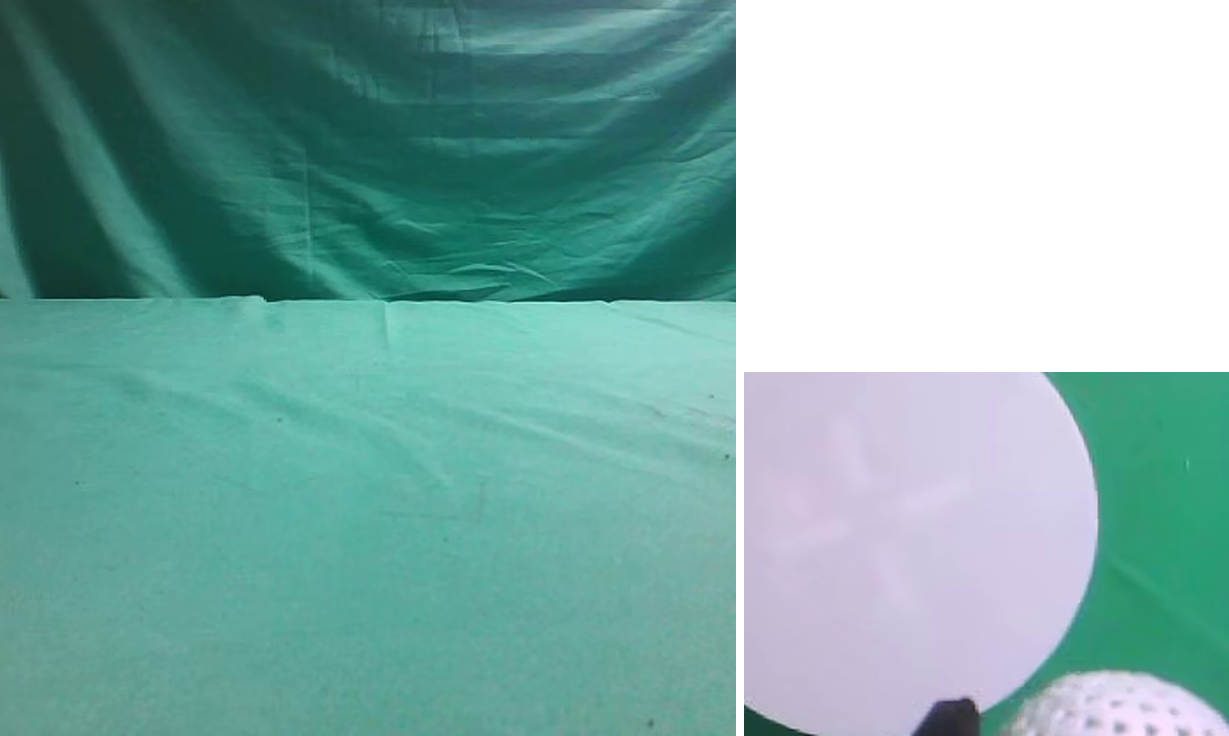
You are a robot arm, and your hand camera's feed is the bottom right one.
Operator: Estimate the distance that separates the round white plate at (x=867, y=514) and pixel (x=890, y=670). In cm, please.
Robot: roughly 4.6 cm
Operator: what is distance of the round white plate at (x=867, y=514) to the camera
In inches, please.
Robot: roughly 10.3 in
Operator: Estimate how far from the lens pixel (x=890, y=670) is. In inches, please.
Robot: roughly 10.3 in
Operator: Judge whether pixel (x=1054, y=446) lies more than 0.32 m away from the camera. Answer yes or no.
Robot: no
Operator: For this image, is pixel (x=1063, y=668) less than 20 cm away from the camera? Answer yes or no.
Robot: no
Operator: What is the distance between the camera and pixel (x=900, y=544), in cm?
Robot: roughly 25.9 cm
